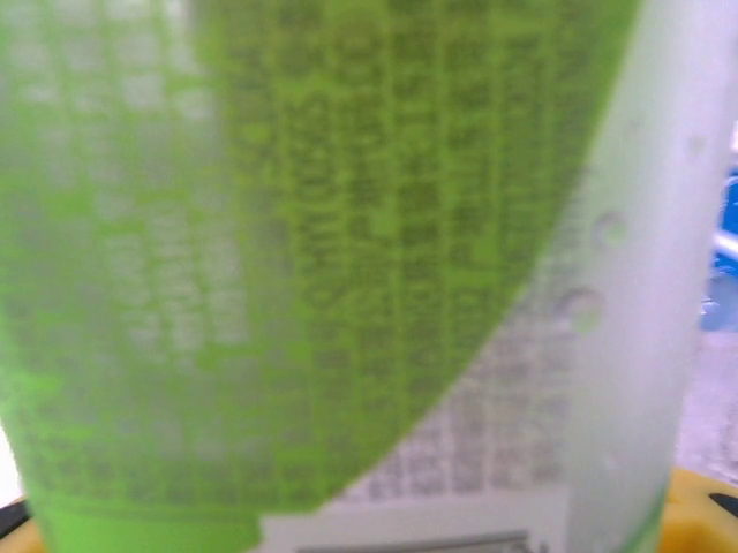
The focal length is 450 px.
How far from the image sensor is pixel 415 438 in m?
0.05

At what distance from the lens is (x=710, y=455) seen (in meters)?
0.25

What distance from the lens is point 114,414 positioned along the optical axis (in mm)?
49

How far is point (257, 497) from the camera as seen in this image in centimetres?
5.3

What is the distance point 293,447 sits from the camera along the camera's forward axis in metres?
0.05

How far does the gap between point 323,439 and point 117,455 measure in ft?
0.08

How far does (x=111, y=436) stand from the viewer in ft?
0.16

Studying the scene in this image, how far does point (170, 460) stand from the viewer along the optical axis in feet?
0.17

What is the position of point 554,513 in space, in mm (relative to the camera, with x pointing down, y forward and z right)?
(30, 57, 24)

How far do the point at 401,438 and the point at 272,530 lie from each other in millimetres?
19

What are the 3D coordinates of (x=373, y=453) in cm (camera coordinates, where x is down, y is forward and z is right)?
(2.1, 5.2, 0.0)

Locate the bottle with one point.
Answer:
(345, 287)

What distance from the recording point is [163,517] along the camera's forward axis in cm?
5.3
